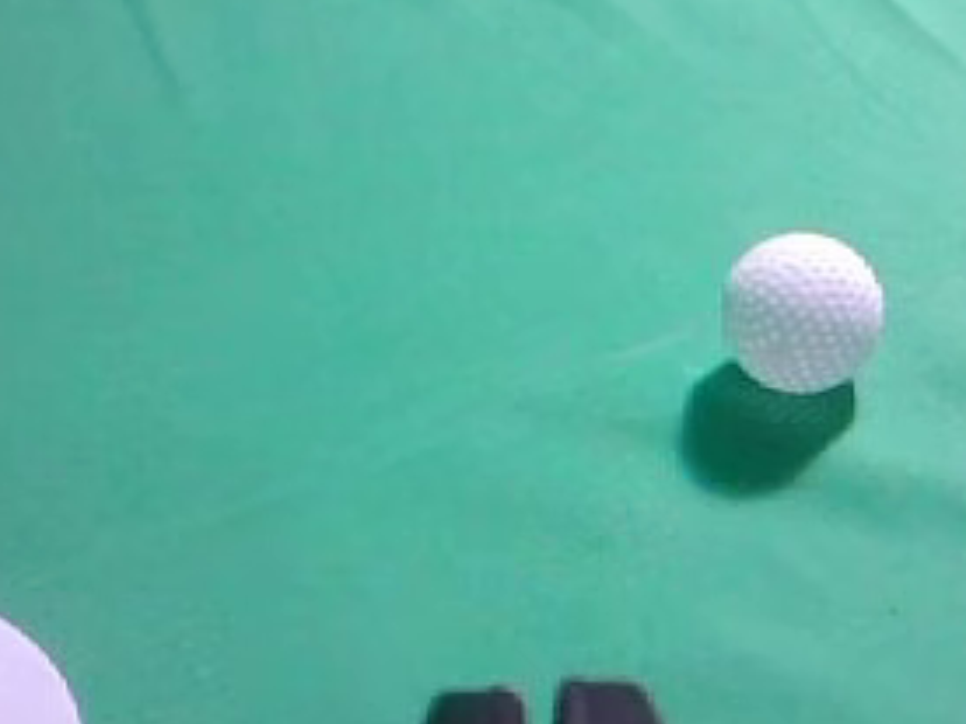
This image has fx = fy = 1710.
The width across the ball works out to 3.2 cm.
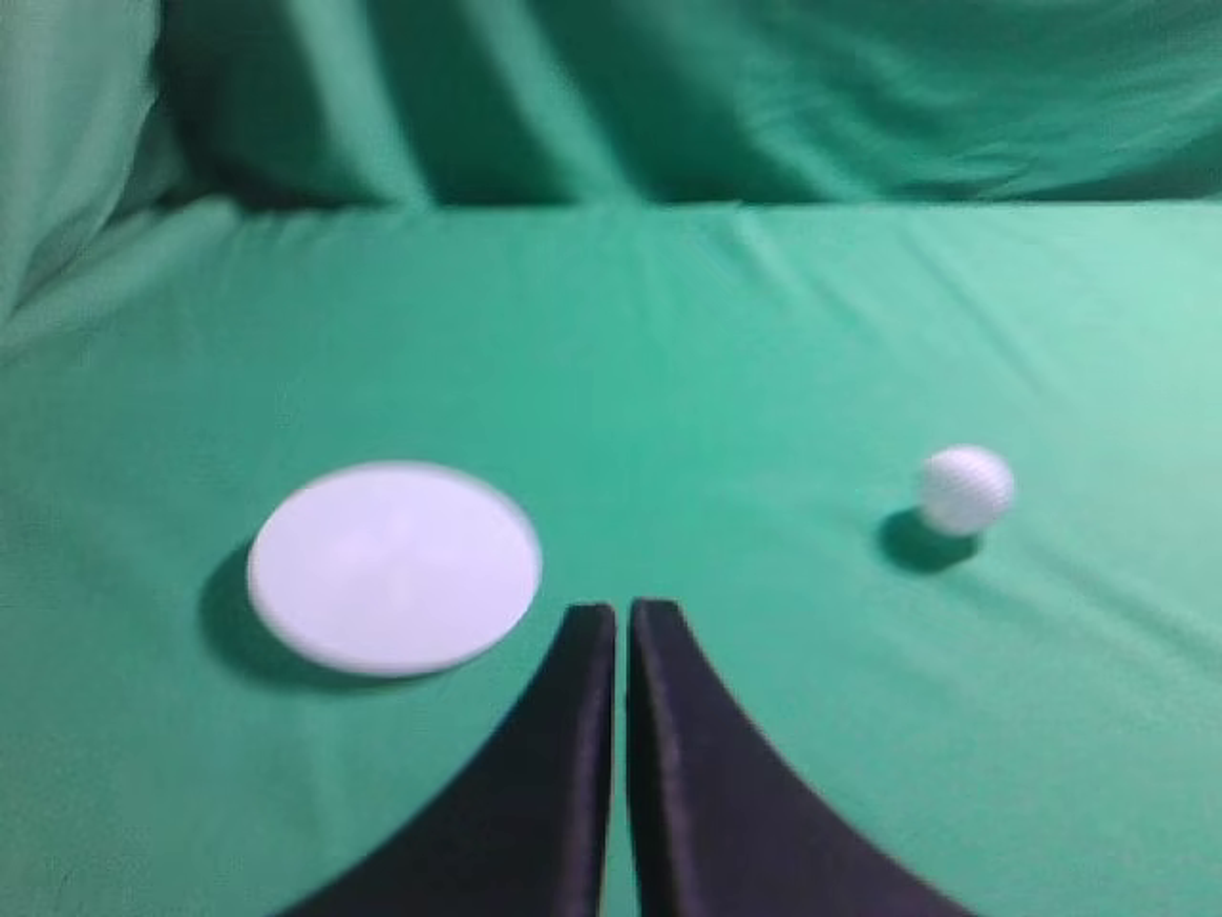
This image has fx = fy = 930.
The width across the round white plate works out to 10.2 cm.
